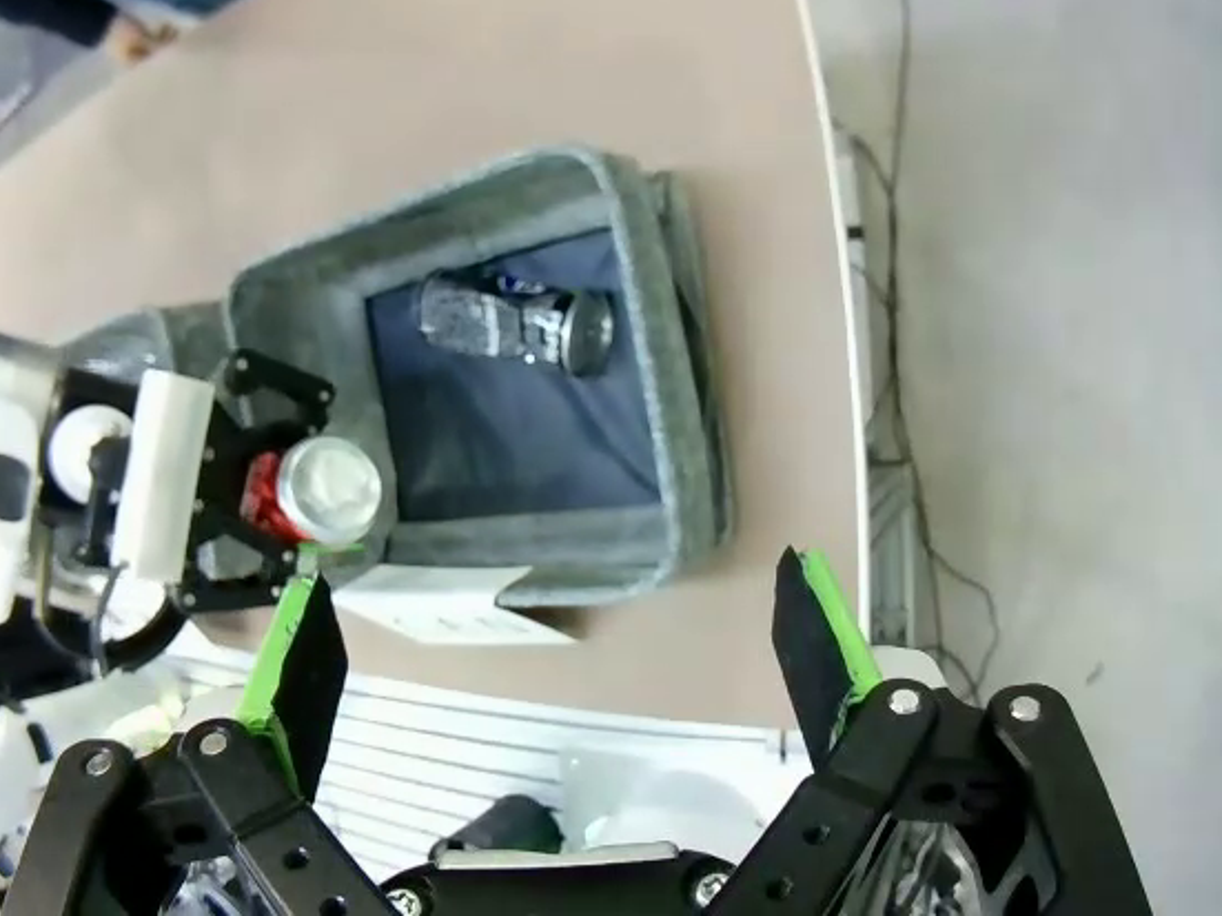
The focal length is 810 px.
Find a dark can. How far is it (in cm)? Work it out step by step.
Location: (491, 316)
Edge pixels: (420, 302), (610, 338)
Span in the image = √((610 − 420)² + (338 − 302)²) = 193 px
Physical span ≈ 11.8 cm
Depth = focal length × physical span ÷ span in the image = 810 × 11.8 ÷ 193 = 49.5 cm
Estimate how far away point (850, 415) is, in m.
0.412
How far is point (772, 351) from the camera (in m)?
0.433
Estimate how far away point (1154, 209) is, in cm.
92.9
